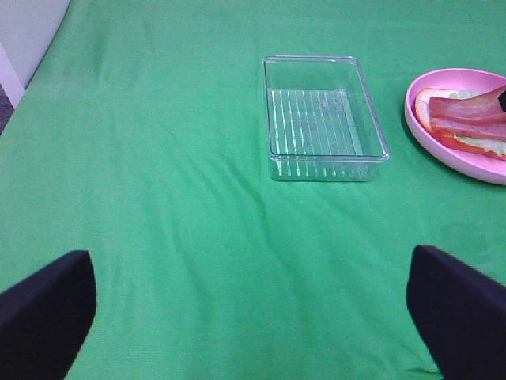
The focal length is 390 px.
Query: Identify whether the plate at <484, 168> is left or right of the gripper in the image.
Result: right
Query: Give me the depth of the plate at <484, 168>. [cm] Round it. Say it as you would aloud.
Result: forty-six centimetres
